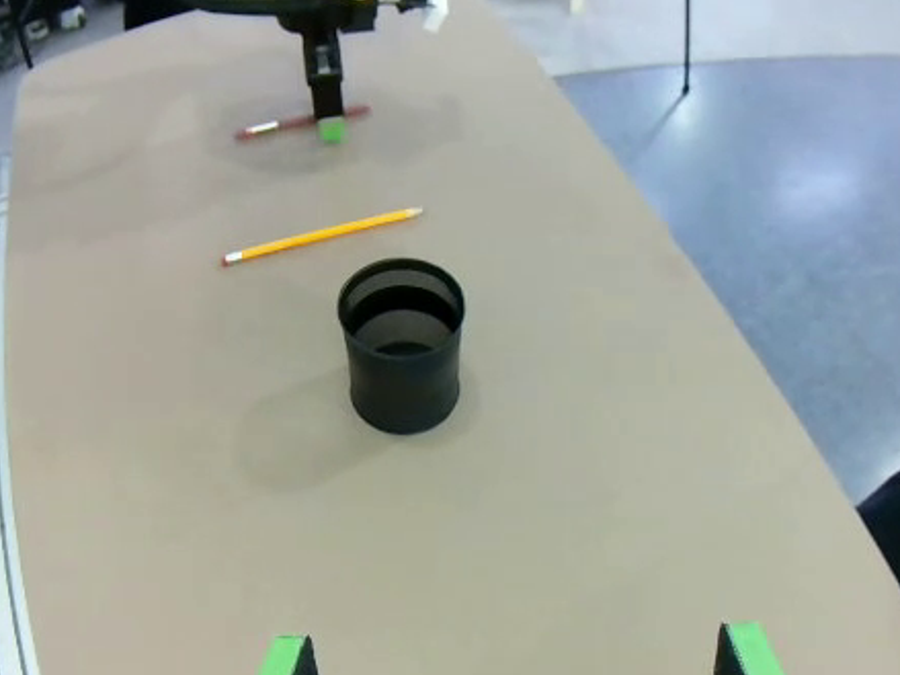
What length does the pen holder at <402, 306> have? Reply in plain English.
Measured end to end, the pen holder at <402, 306> is approximately 12.3 centimeters.
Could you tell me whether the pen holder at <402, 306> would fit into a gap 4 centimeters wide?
no
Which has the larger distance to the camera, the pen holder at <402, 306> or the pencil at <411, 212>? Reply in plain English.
Between the pencil at <411, 212> and the pen holder at <402, 306>, the one that lies farther from the camera is the pencil.
